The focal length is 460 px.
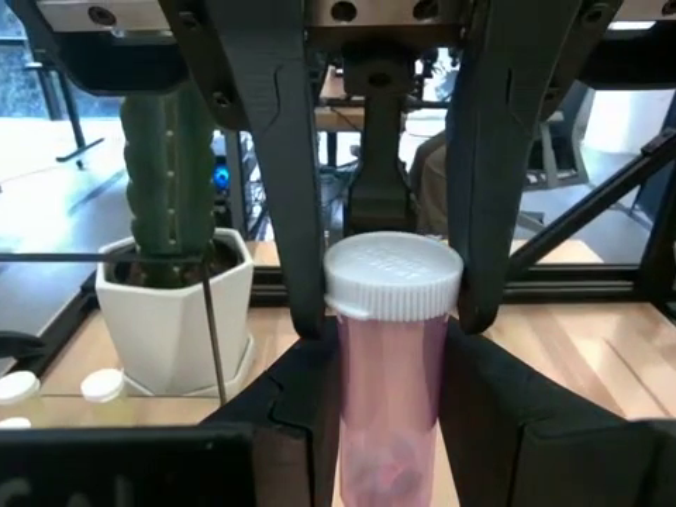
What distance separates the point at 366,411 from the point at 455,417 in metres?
0.02

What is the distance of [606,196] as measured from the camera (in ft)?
1.72

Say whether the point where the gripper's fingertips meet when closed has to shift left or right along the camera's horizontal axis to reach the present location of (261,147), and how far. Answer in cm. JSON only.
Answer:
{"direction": "left", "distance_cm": 2.5}

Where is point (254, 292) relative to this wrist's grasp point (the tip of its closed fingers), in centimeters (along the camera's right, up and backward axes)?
(-11.9, -3.0, -48.1)

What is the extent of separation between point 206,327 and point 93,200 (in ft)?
10.85

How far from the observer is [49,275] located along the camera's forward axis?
234.4 centimetres

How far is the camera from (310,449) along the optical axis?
0.06 meters

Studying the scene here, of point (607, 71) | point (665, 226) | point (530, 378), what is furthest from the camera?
point (665, 226)

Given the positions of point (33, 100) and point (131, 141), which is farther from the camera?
point (33, 100)

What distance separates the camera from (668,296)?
22.79 inches

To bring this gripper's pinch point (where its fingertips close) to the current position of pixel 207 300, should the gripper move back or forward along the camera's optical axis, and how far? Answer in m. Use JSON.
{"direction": "forward", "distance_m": 0.239}

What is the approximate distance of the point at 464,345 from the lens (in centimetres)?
8.6

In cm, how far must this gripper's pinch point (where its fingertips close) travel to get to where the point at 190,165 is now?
28.6

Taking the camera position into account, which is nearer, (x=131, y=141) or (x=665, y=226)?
(x=131, y=141)

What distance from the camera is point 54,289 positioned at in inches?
87.32

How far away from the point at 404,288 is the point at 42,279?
8.826ft

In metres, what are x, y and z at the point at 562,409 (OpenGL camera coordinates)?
(0.031, -0.021, -0.062)

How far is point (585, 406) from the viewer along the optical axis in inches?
2.48

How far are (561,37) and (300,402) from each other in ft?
0.27

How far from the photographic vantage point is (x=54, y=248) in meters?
2.59

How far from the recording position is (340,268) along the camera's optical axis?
0.09 metres

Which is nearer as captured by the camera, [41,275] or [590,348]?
[590,348]

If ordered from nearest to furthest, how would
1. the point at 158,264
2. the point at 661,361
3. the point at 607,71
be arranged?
the point at 607,71 → the point at 158,264 → the point at 661,361

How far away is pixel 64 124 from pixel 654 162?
5.08m

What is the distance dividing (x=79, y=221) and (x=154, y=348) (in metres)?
2.96

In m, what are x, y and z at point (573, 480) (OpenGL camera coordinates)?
(0.025, -0.024, -0.048)

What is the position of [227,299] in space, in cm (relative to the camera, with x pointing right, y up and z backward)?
(-9.4, -3.9, -38.9)
